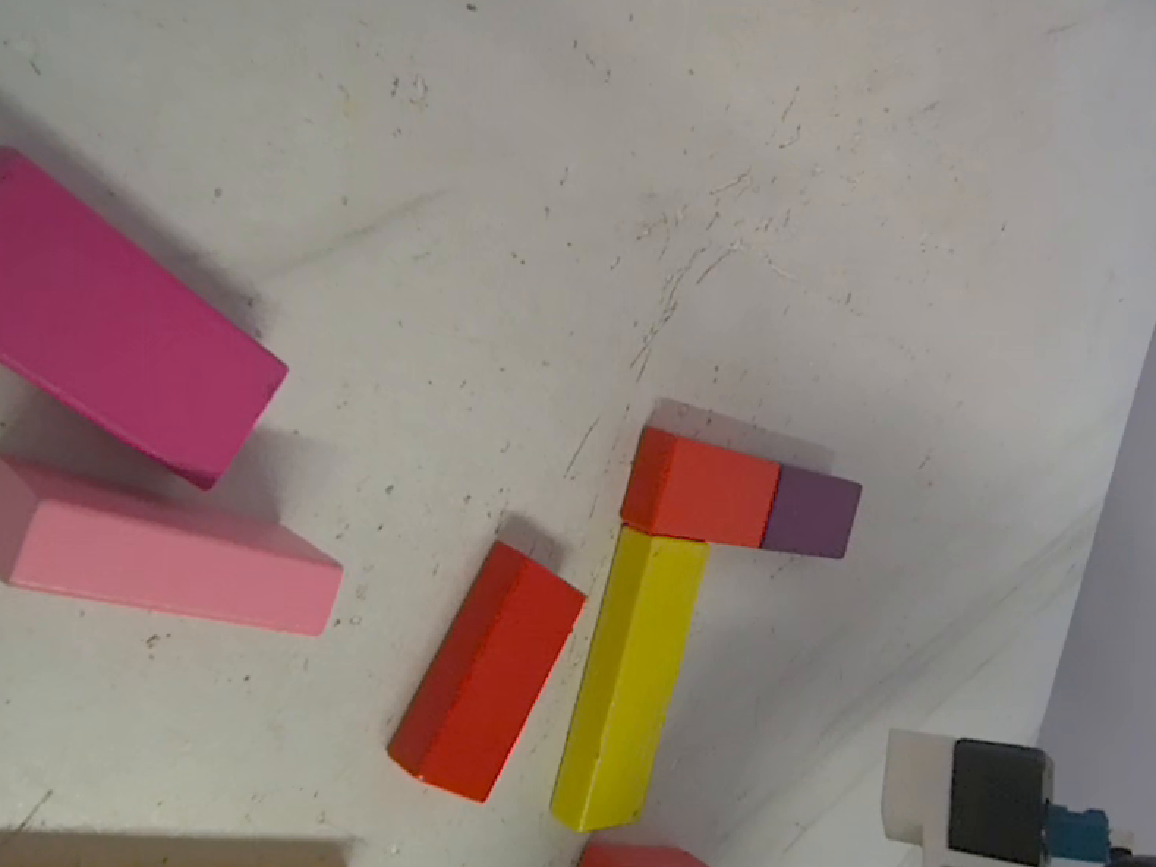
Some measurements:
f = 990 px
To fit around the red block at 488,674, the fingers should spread 3.1 centimetres.
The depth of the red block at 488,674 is 26.1 centimetres.
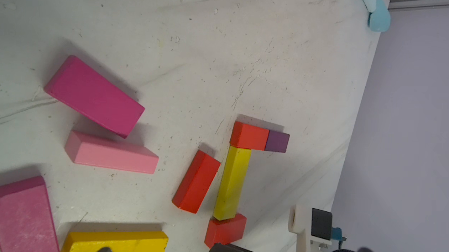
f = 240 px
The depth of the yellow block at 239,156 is 30.3 centimetres.
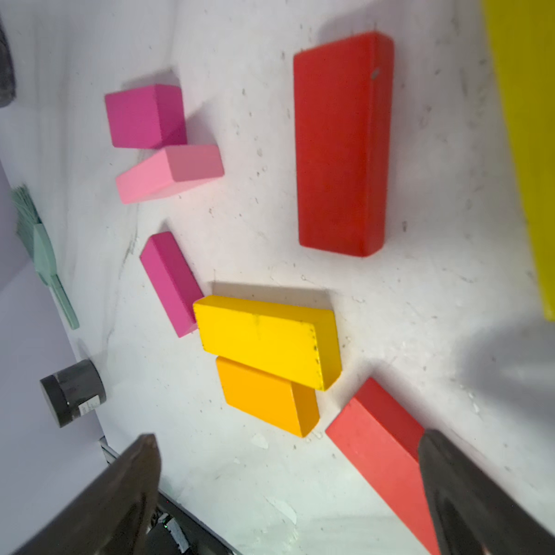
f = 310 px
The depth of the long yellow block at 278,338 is 14.2 centimetres.
